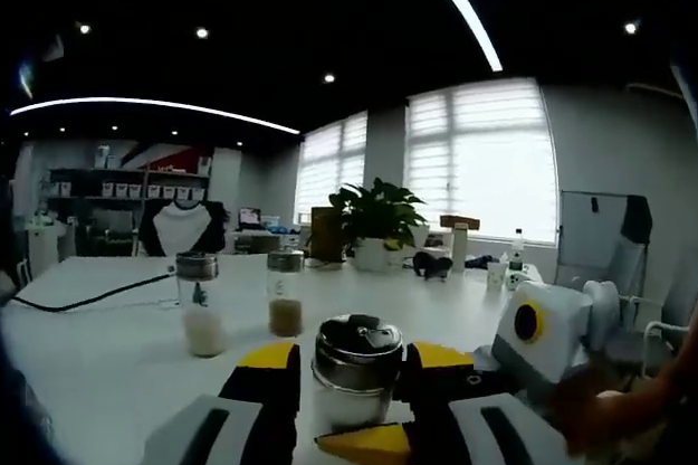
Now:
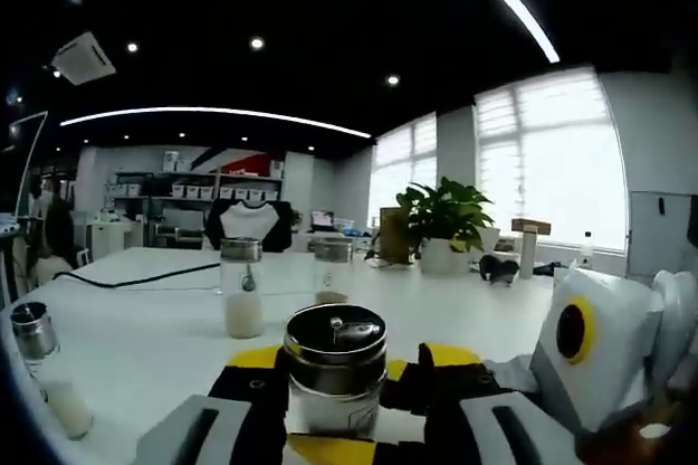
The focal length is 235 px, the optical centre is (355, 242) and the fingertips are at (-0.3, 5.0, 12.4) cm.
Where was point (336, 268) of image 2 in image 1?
[288, 277]
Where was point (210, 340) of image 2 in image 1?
[172, 362]
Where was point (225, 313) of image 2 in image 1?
[185, 332]
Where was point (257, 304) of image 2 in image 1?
[218, 320]
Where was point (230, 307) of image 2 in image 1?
[191, 326]
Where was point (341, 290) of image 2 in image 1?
[292, 297]
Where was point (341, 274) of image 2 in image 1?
[291, 282]
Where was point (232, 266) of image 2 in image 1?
[189, 283]
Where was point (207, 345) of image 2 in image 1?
[170, 368]
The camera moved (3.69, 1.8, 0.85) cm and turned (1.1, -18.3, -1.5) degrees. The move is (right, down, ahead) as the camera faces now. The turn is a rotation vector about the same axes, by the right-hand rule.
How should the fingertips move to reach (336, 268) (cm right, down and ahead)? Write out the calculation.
Same point in image 1: (288, 277)
Lens distortion: too large to triangulate
Depth by eye: about 31.6 cm
Right of the camera = (x - centre x) * depth / focal length = (336 - 355) * 31.6 / 235 = -2.6 cm
Down from the camera = (y - centre y) * depth / focal length = (268 - 242) * 31.6 / 235 = 3.5 cm
Offset = (right, down, depth) - fingertips = (-2.6, 3.5, 31.6) - (-0.3, 5.0, 12.4) = (-2.3, -1.5, 19.2) cm
Is that point where the fingertips would close? no
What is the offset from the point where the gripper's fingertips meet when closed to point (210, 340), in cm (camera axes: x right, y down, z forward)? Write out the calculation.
Same point in image 1: (172, 362)
Lens distortion: too large to triangulate
Depth by eye: about 22.7 cm
Right of the camera: about -17.6 cm
Down from the camera: about 11.8 cm
Offset = (right, down, depth) - fingertips = (-17.6, 11.8, 22.7) - (-0.3, 5.0, 12.4) = (-17.3, 6.8, 10.3) cm
Is that point where the fingertips would close? no
